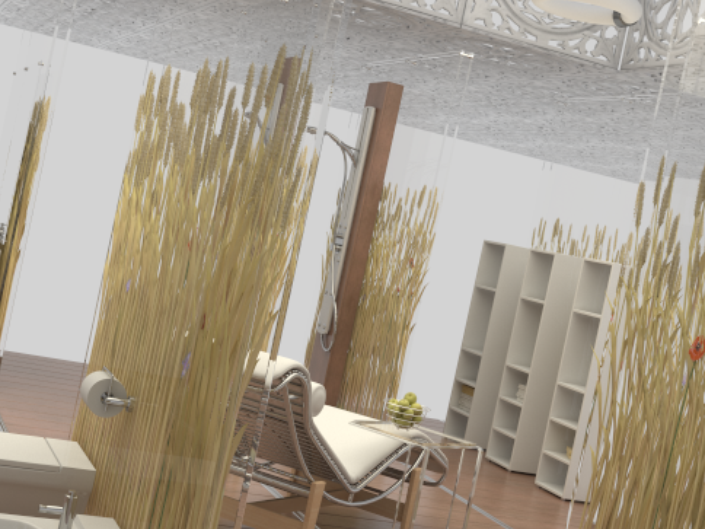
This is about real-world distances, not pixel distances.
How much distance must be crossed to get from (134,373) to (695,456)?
5.28 ft

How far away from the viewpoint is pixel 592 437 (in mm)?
3779

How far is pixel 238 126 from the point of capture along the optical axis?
129 inches

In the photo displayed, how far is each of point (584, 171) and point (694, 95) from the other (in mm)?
5398

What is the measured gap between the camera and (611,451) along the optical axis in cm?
368

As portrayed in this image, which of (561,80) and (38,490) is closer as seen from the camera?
(38,490)

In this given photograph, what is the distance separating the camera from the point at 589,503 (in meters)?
3.73

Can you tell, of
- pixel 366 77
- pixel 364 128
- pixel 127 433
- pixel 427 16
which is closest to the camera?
pixel 127 433

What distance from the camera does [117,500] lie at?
12.2 ft

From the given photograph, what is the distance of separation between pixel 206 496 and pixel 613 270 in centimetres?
524

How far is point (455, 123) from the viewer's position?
8.28 metres

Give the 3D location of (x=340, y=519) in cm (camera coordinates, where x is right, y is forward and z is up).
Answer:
(-6, 604, -119)

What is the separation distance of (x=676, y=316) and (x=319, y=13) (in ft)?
4.24

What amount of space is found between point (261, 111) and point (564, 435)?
550 cm

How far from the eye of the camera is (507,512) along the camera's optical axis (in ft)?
23.3

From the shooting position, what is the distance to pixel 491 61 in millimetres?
9678

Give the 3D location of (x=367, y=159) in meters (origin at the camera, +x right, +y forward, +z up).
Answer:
(0.11, 9.01, 0.73)

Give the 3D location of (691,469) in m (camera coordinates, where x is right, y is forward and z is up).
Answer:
(0.87, 3.33, -0.53)

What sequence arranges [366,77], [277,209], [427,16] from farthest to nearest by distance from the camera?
[366,77] > [427,16] > [277,209]

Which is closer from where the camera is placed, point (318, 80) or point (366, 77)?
point (318, 80)

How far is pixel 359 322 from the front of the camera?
8.96 m

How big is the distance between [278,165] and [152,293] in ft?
3.45

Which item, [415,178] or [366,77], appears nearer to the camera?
[415,178]
